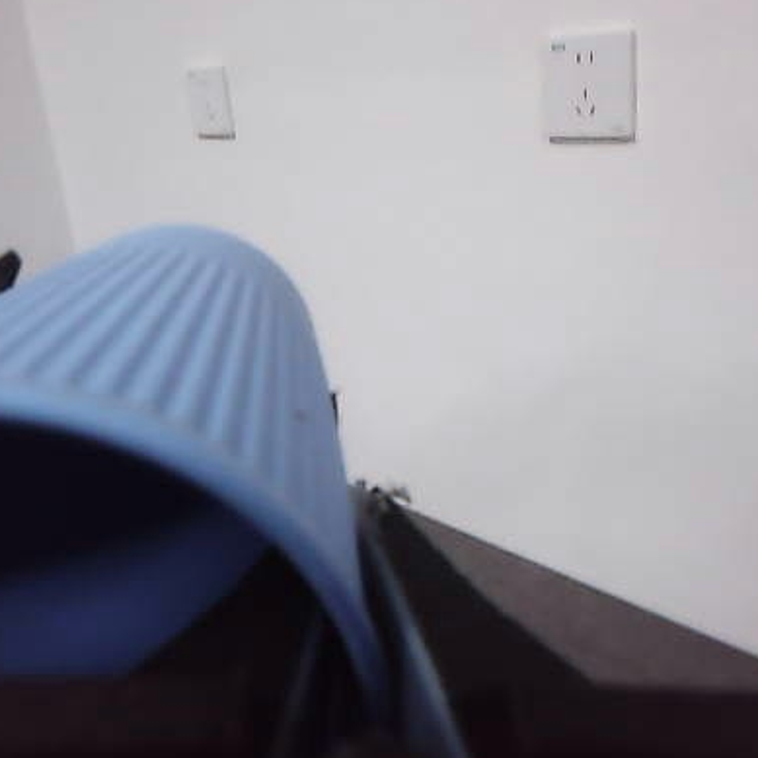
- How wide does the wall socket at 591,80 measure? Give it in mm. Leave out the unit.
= 82
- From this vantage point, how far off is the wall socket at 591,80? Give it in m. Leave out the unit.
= 0.729
